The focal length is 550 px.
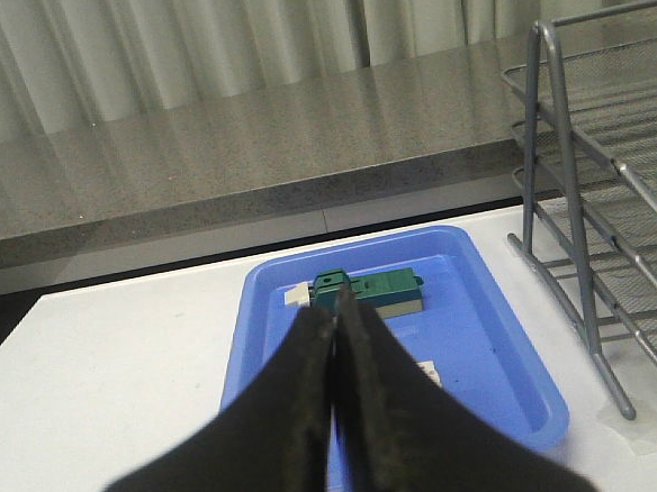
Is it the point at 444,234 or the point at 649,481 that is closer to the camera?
the point at 649,481

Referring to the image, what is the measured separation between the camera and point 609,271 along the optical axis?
538mm

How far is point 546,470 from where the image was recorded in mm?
64

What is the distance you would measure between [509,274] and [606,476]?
248 mm

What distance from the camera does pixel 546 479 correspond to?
0.204ft

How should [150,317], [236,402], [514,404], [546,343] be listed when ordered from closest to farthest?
[236,402], [514,404], [546,343], [150,317]

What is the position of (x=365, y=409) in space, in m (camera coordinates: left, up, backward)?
(-0.005, -0.022, -0.078)

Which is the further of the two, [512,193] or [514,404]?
[512,193]

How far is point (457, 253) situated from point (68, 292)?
53.6 centimetres

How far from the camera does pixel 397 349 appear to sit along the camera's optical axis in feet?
0.31

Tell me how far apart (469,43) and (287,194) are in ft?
2.38

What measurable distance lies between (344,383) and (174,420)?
0.46 meters

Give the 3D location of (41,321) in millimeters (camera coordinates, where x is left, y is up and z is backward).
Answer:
(369, -97, -725)

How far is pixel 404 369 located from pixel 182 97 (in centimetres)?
129.6

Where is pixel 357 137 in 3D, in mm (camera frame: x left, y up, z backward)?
(-43, 161, -809)

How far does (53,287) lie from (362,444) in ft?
2.70

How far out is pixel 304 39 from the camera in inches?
47.75

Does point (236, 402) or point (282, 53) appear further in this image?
point (282, 53)

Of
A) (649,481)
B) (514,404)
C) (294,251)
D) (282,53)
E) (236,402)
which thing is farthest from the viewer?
(282,53)

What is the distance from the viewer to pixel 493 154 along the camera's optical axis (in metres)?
0.69

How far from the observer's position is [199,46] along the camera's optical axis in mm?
1222

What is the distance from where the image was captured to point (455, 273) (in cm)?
60.7

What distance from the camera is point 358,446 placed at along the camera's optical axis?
82 millimetres
